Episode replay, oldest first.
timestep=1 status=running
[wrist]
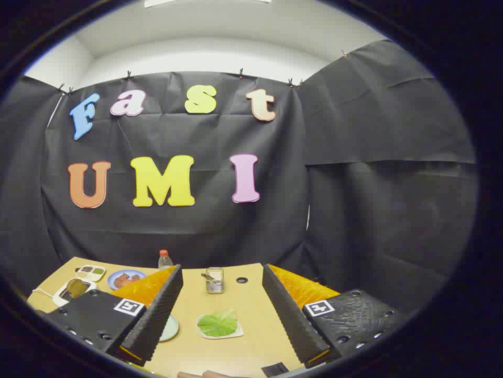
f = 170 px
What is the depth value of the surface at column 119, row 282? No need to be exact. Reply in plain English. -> The z-distance from the camera to the surface at column 119, row 282 is 45 cm.
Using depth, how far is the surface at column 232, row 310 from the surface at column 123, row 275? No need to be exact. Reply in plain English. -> distance from the surface at column 232, row 310 to the surface at column 123, row 275 is roughly 55 cm
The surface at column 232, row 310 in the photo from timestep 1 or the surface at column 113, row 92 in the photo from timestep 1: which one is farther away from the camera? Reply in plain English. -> Given the surface at column 232, row 310 in the photo from timestep 1 and the surface at column 113, row 92 in the photo from timestep 1, the farther one from the lens is the surface at column 113, row 92 in the photo from timestep 1.
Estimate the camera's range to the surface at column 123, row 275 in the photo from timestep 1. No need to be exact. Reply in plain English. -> The distance between the lens and the surface at column 123, row 275 in the photo from timestep 1 is 51 cm.
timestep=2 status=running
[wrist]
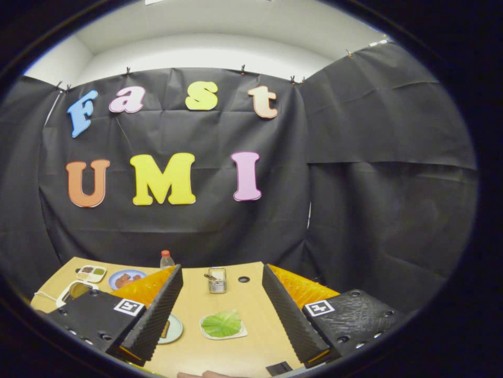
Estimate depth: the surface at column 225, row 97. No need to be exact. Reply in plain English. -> The surface at column 225, row 97 has a depth from the camera of 88 cm.
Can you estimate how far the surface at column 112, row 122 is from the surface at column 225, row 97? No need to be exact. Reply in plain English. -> The distance separating the surface at column 225, row 97 and the surface at column 112, row 122 is roughly 72 cm.
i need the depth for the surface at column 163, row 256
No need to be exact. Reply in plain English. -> Measured from the camera, the surface at column 163, row 256 is 51 cm away.
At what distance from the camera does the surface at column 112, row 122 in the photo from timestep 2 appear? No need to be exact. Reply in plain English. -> The surface at column 112, row 122 in the photo from timestep 2 appears at a camera distance of 65 cm.
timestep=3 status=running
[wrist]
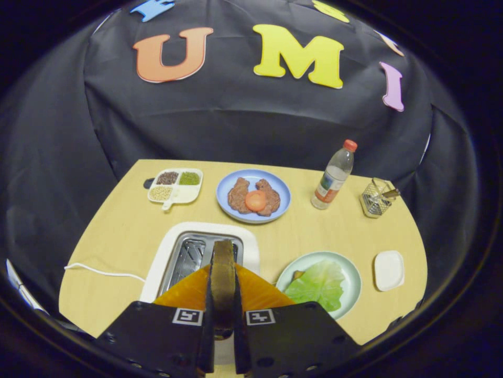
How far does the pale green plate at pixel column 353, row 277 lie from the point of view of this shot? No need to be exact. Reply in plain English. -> Measured from the camera, the pale green plate at pixel column 353, row 277 is 27 cm away.
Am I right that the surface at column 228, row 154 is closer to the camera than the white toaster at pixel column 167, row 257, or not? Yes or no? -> no
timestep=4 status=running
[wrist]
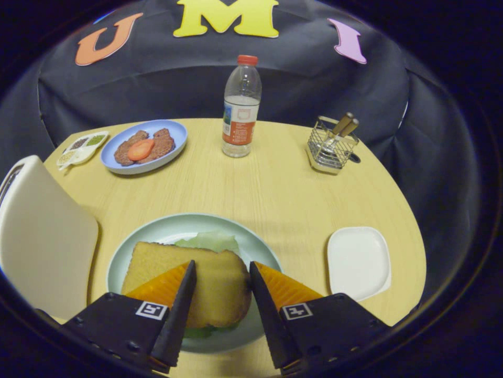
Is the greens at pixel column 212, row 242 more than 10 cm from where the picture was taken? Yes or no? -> yes
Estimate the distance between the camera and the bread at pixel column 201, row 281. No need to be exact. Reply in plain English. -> The bread at pixel column 201, row 281 appears at a camera distance of 11 cm.
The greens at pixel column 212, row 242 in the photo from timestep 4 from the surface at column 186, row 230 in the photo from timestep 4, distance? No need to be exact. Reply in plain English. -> distance from the greens at pixel column 212, row 242 in the photo from timestep 4 to the surface at column 186, row 230 in the photo from timestep 4 is roughly 4 cm
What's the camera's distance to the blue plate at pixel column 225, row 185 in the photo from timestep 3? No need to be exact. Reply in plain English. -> Seen from the camera, the blue plate at pixel column 225, row 185 in the photo from timestep 3 lies at a depth of 48 cm.
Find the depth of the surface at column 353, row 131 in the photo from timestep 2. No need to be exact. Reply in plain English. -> Seen from the camera, the surface at column 353, row 131 in the photo from timestep 2 lies at a depth of 67 cm.
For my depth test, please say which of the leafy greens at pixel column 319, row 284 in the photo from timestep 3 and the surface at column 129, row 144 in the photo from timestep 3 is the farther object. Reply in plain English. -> Out of the leafy greens at pixel column 319, row 284 in the photo from timestep 3 and the surface at column 129, row 144 in the photo from timestep 3, the one further from the camera is the surface at column 129, row 144 in the photo from timestep 3.
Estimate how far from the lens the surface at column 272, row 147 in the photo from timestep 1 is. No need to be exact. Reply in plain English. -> The surface at column 272, row 147 in the photo from timestep 1 is at a depth of 96 cm.
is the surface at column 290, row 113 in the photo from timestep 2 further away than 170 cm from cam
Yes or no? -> no
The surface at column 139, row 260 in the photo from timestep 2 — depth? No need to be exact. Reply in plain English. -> Judging by eye, the surface at column 139, row 260 in the photo from timestep 2 is 75 cm from the camera.
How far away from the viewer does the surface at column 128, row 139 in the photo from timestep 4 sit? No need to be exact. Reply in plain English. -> Measured from the camera, the surface at column 128, row 139 in the photo from timestep 4 is 31 cm away.
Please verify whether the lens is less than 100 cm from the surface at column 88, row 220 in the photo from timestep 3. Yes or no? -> yes
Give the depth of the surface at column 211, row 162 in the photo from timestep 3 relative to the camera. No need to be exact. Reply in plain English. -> The camera depth at the surface at column 211, row 162 in the photo from timestep 3 is 60 cm.
